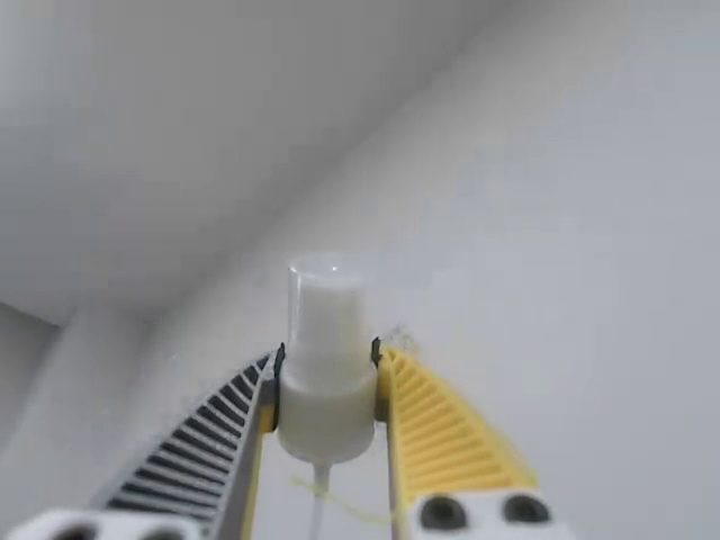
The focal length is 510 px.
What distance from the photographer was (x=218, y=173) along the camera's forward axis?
2.385ft

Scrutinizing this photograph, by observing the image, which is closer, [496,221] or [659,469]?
[659,469]

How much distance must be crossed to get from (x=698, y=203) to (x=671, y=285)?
0.174 ft

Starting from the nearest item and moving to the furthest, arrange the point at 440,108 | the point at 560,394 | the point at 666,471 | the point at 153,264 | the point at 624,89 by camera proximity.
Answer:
the point at 666,471
the point at 560,394
the point at 624,89
the point at 440,108
the point at 153,264

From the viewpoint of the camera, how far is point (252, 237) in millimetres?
811

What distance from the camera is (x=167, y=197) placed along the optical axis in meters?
0.76

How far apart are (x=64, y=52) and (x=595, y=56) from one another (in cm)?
56.3

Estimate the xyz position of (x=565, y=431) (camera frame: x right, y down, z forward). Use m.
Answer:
(0.119, 0.091, 0.281)

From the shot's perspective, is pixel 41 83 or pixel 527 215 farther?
pixel 41 83

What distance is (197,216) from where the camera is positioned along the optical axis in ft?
2.57

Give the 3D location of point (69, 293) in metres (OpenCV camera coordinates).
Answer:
(-0.495, 0.050, 0.916)

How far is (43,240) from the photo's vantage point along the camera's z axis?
817 mm

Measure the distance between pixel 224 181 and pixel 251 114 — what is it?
0.12 m

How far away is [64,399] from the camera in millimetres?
852

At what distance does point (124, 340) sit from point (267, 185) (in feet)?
1.51

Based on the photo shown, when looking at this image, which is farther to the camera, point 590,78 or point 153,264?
point 153,264

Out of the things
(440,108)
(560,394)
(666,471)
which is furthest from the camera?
(440,108)

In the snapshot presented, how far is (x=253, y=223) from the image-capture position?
0.79m

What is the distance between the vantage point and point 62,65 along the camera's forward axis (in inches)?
23.86

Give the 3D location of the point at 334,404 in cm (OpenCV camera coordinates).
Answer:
(-0.3, 3.2, 11.7)

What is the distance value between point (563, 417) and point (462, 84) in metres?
0.39

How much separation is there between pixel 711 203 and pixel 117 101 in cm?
62.9

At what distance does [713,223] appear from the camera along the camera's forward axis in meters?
0.28
